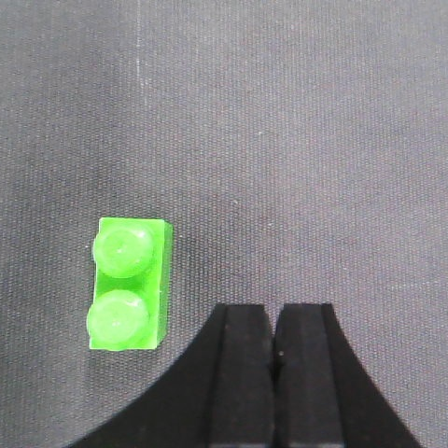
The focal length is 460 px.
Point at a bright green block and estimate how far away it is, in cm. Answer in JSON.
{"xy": [128, 315], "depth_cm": 20.3}
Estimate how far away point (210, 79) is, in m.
0.265
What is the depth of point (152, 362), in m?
0.242
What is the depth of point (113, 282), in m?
0.220
